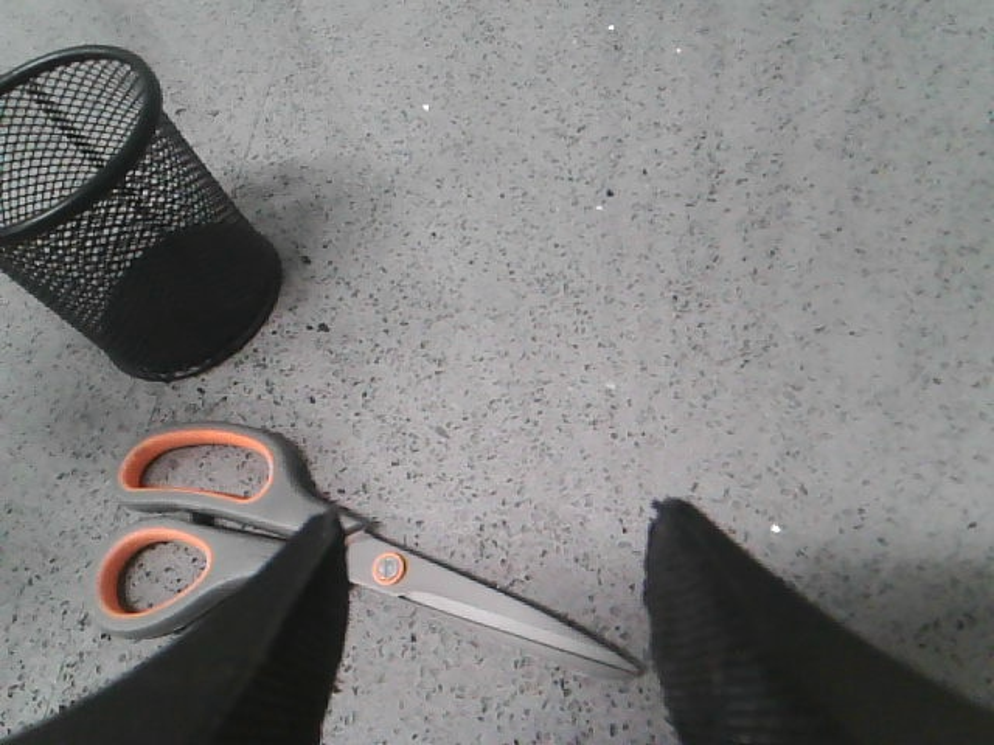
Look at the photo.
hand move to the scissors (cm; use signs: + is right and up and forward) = (-3.7, -7.6, 10.4)
